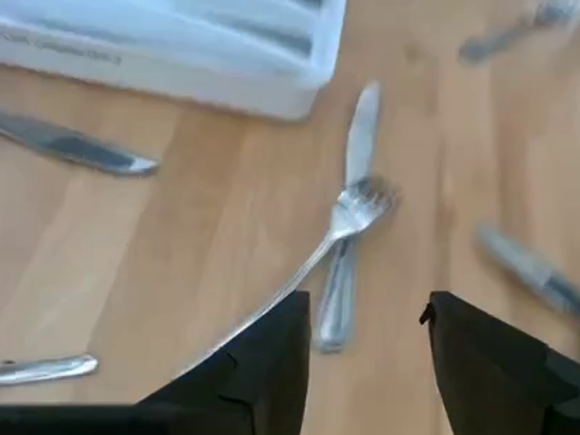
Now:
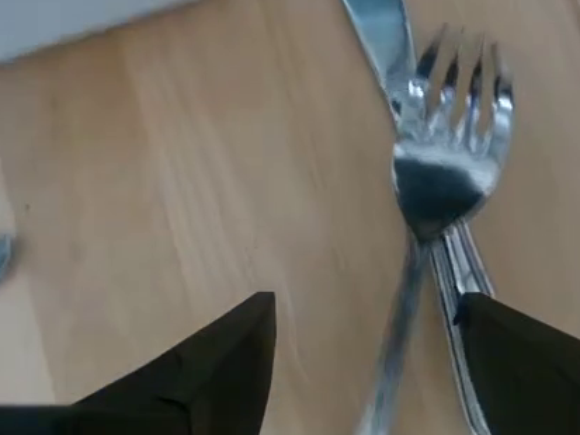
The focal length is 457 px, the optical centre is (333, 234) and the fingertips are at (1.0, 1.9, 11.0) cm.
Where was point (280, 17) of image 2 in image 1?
[318, 139]
